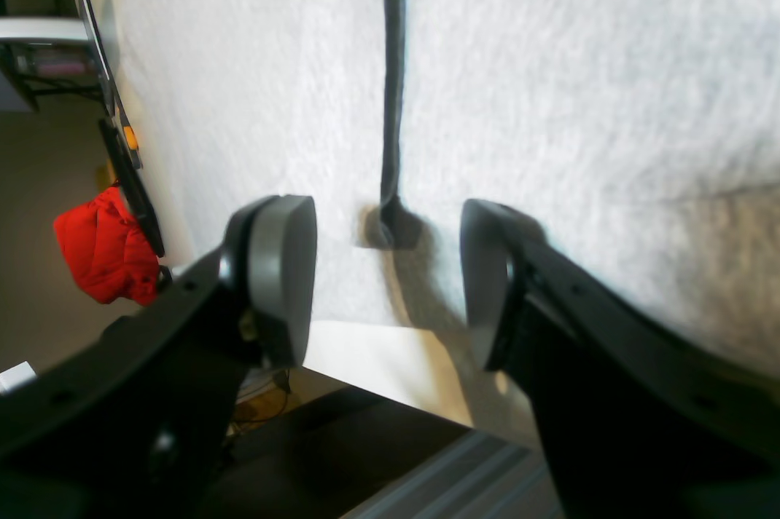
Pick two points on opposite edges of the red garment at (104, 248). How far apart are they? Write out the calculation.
Actual size ≈ 50.3 cm
Edge pixels: (81, 204), (132, 300)
Size in pixels = √((132 - 81)² + (300 - 204)²) = 109 px
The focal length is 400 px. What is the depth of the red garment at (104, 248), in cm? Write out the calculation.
Distance = focal length · actual size / size in pixels = 400 · 50.3 / 109 = 184.6 cm
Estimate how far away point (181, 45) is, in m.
0.317
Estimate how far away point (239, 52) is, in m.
0.224
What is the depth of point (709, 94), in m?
0.065
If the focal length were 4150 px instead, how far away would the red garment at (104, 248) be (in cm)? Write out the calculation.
Distance = focal length · actual size / size in pixels = 4150 · 50.3 / 109 = 1915.1 cm
